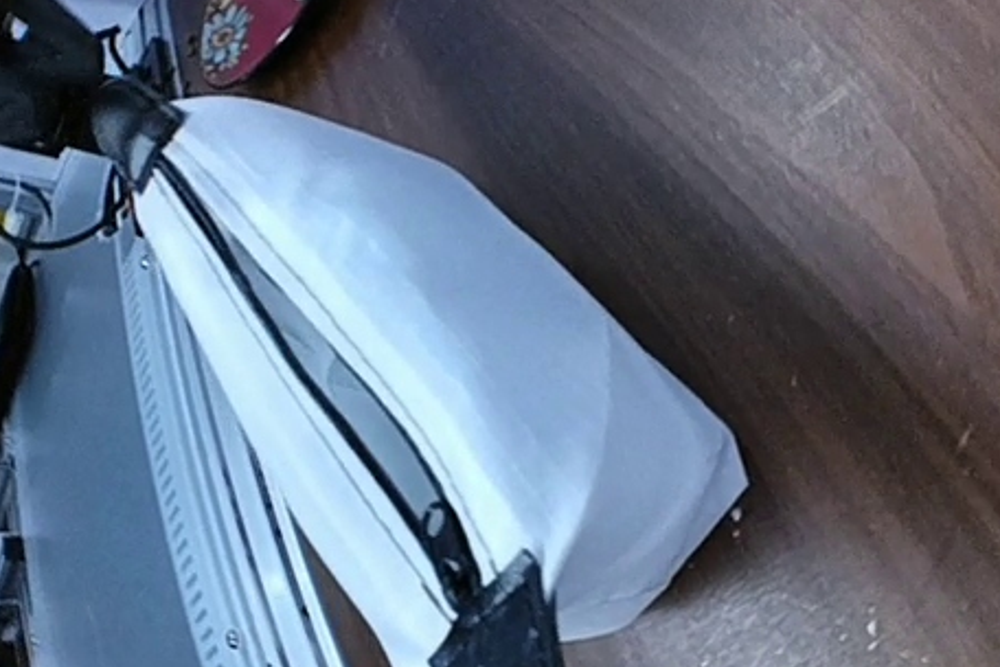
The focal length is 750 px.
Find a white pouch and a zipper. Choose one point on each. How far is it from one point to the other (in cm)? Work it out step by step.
White pouch: at (474, 437), depth ≈ 12.6 cm
Zipper: at (435, 523), depth ≈ 13.5 cm
Offset in the image plane ≈ 1.8 cm
Depth offset = 13.5 - 12.6 = 0.9 cm
Straight-line distance = sqrt(offset in the image plane^2 + depth offset^2) = sqrt(1.8^2 + 0.9^2) = 2.0 cm
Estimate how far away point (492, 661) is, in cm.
11.1
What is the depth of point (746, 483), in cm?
19.8
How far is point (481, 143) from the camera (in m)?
0.274
